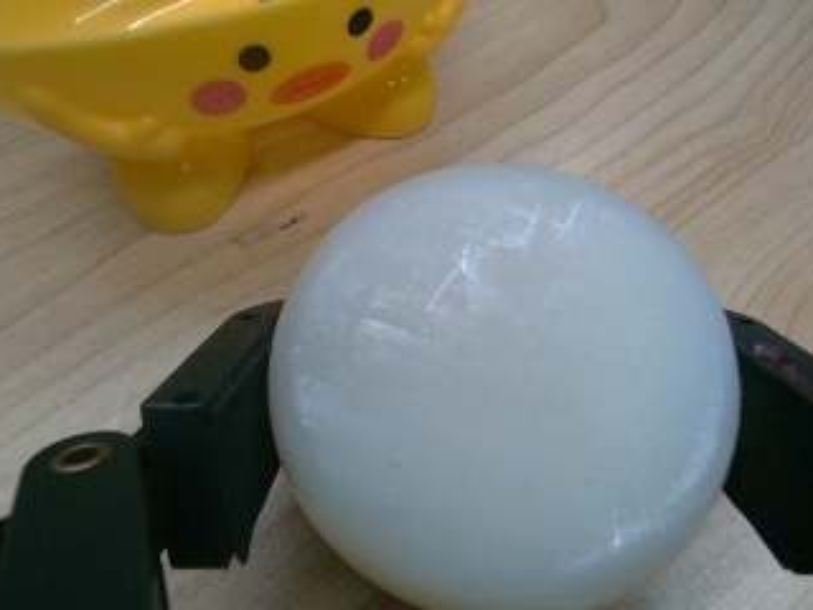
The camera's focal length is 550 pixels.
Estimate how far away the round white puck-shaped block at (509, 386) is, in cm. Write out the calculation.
Physical span ~ 5.8 cm
Edge pixels: (270, 386), (738, 386)
Span in pixels = 738 - 270 = 468 px
Depth = focal length * physical span / span in pixels = 550 * 5.8 / 468 = 6.8 cm
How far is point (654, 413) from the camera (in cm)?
6.4
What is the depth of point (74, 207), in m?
0.14
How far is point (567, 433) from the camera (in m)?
0.06
